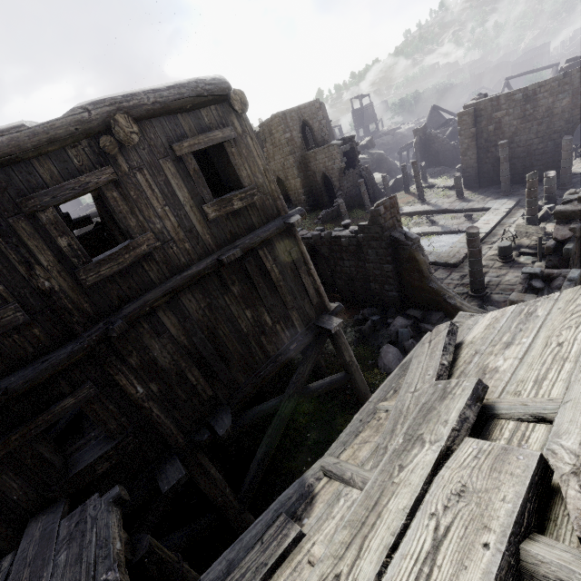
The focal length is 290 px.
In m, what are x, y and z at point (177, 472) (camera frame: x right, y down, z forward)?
(-2.02, 3.25, 5.19)

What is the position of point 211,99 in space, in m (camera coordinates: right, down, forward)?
(-1.47, -3.57, 5.43)

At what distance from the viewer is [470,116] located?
23.7 metres

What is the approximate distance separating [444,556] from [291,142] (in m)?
34.4

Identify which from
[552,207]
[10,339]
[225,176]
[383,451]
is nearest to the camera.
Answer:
[383,451]

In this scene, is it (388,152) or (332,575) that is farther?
(388,152)

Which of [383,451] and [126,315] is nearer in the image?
[383,451]

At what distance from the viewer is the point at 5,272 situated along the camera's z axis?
13.3 feet

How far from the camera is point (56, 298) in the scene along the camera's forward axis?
4.36 metres

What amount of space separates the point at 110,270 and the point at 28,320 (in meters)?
1.27

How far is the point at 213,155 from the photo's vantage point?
721 cm

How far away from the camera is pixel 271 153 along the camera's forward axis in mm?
33906

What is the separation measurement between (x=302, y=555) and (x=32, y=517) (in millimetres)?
4714

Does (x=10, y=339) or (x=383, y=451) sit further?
(x=10, y=339)

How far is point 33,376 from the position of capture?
420 centimetres

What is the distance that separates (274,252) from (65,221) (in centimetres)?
922

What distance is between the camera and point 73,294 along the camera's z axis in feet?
14.9

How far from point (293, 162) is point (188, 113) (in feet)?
93.7

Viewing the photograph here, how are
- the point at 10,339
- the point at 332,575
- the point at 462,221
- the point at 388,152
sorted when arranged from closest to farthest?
1. the point at 332,575
2. the point at 10,339
3. the point at 462,221
4. the point at 388,152

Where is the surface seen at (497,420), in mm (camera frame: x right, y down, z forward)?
(1462, 922, 2057)

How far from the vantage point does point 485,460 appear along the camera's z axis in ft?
5.43

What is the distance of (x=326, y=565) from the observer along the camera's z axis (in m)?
1.75

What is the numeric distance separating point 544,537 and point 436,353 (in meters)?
2.03
